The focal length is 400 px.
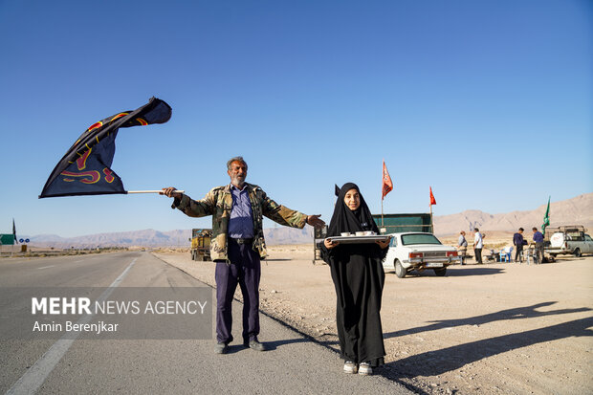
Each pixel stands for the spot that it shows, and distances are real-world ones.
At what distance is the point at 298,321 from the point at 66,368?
3.60 metres

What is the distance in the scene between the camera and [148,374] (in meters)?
3.79

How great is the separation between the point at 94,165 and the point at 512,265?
66.9 feet

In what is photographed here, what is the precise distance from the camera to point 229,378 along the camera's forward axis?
369cm

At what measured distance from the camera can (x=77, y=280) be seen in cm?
1330

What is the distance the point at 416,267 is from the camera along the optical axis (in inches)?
551

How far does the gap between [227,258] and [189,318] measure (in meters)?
2.66

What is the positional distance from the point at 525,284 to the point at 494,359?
28.1ft

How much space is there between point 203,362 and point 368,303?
1.81m

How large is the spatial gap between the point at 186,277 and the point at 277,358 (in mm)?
11544

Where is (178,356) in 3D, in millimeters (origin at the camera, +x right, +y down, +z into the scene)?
(-1297, 1743, 4430)

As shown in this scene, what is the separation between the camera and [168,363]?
4.14 m

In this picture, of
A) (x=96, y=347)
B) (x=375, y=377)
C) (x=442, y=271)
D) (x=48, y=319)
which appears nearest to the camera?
(x=375, y=377)

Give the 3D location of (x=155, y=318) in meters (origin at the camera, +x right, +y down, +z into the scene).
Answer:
(-2.34, 2.01, 6.68)

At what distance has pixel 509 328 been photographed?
6074 mm

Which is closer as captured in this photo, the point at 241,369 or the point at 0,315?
the point at 241,369

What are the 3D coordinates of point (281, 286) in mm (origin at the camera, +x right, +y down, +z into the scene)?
(-470, 2818, 12781)

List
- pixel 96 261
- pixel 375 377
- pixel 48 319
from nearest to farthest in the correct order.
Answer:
pixel 375 377 < pixel 48 319 < pixel 96 261

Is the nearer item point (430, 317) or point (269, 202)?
point (269, 202)

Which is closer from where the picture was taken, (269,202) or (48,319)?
(269,202)

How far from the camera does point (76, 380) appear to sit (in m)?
3.64

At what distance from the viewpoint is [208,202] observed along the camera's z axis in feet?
15.8

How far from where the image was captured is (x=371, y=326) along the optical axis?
394 cm
